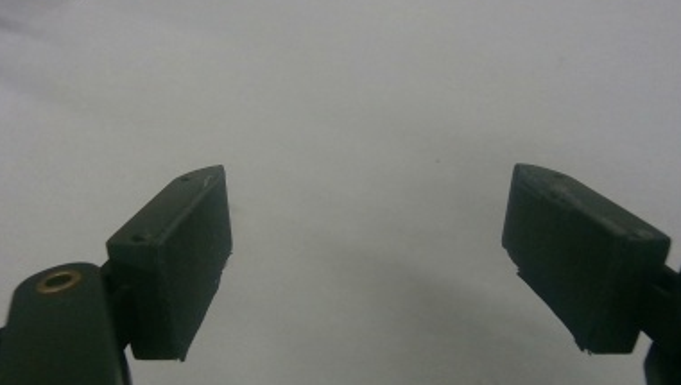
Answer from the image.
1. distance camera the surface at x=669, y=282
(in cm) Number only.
6.8
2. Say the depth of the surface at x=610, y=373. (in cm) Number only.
11.5
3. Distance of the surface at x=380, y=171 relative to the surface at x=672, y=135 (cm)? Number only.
11.8
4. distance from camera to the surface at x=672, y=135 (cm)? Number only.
15.6
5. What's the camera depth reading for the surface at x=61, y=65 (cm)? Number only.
21.8
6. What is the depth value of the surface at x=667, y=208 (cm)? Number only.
14.0
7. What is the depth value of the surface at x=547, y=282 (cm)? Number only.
8.5
